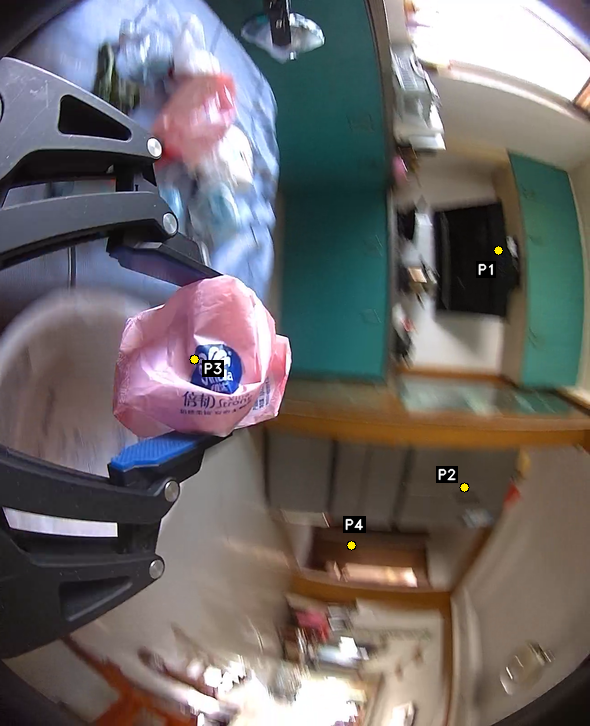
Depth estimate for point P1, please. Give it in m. 1.50 m.
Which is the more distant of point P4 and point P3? Point P4.
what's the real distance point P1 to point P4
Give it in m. 4.71 m.
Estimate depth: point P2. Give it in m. 1.53 m.
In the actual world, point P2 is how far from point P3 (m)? 2.07 m.
